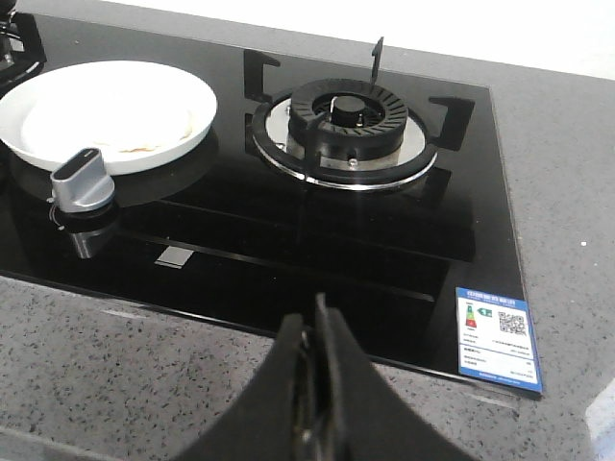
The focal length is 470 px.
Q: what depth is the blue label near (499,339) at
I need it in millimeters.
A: about 289 mm
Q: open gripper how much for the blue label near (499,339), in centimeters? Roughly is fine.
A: about 5 cm
